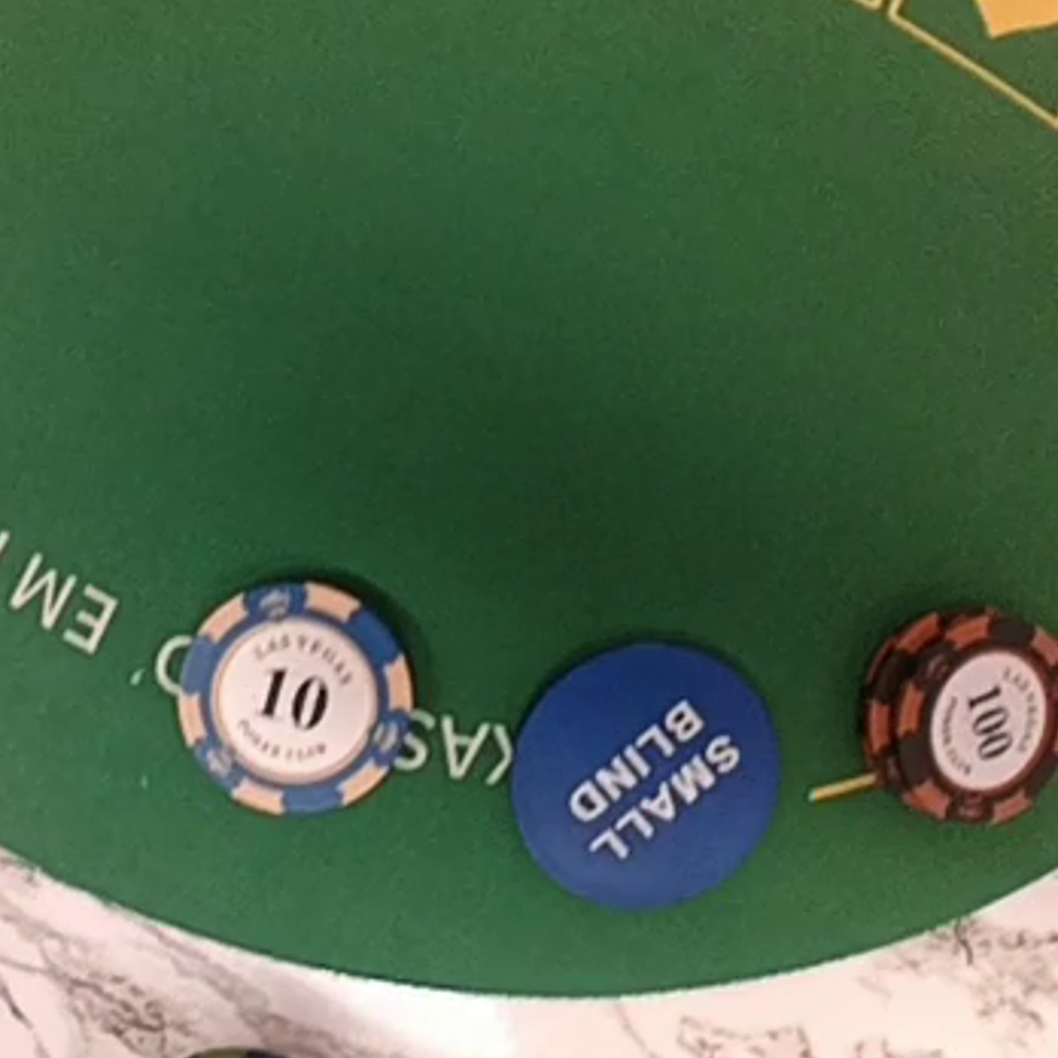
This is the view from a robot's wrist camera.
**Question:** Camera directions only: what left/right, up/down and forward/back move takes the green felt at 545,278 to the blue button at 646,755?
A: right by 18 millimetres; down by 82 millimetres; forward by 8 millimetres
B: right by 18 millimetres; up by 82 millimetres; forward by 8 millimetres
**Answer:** A

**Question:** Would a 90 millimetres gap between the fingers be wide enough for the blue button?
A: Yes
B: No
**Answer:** A

